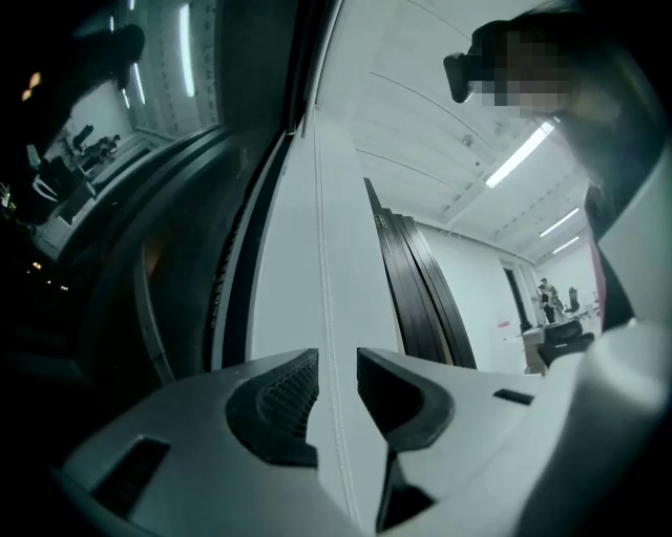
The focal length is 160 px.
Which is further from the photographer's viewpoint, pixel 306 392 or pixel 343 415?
pixel 343 415

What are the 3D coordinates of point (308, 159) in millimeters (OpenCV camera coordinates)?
(-94, -347, 434)

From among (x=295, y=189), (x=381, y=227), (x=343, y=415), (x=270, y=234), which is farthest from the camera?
(x=381, y=227)

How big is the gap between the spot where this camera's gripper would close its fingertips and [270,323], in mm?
157

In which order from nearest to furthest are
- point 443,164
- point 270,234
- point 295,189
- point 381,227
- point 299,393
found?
1. point 299,393
2. point 270,234
3. point 295,189
4. point 381,227
5. point 443,164

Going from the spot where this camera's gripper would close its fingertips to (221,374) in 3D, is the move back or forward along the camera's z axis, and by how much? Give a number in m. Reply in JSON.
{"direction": "back", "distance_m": 0.050}

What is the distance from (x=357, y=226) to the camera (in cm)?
35.9

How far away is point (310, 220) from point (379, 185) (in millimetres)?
1674

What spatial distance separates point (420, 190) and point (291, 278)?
2.097 m

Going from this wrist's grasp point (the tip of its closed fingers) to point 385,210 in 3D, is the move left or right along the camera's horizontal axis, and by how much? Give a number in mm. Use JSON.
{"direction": "right", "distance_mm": 217}

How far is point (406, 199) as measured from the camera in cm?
186.3

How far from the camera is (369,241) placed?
347 millimetres

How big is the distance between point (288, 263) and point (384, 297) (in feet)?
0.628

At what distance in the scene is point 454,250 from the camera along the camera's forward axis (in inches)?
91.70

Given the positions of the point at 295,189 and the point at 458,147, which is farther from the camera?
the point at 458,147

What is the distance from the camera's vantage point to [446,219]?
2106mm

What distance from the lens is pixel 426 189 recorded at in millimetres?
1712

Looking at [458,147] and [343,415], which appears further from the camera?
[458,147]

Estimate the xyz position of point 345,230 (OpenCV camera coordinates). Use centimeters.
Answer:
(1.8, -8.8, 34.3)

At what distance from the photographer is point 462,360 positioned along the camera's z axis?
0.468m

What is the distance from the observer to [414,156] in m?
1.327

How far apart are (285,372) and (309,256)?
23.2 centimetres

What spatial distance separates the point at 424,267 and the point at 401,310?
336 millimetres

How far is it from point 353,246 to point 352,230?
0.152 feet

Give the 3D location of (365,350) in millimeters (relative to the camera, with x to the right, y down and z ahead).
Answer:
(19, 55, 99)

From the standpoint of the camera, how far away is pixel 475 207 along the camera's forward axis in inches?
74.89

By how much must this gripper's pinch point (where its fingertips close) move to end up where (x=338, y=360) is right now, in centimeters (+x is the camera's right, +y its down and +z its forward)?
(-0.7, 8.7, 11.6)
